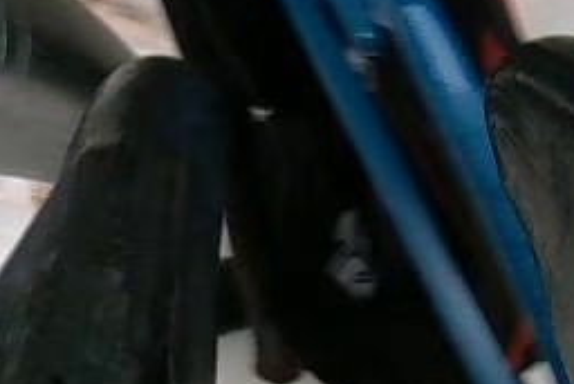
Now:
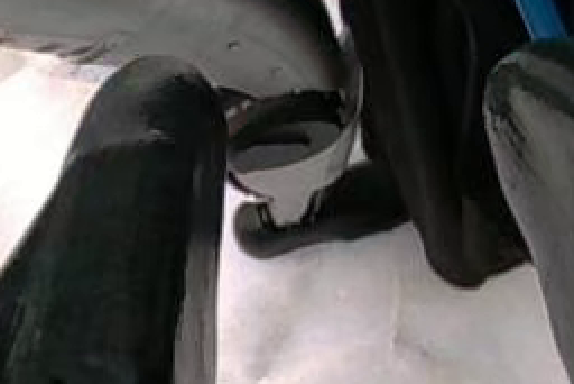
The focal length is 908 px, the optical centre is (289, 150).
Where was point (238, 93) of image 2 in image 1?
hidden
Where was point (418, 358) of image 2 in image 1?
out of view
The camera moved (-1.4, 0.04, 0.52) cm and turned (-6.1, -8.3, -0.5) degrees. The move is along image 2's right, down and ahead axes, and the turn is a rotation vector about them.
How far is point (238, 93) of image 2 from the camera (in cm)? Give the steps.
In image 1: hidden, so can't triangulate
Depth: about 42.6 cm
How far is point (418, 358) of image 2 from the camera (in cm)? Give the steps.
In image 1: out of view, so can't triangulate
Depth: about 74.5 cm
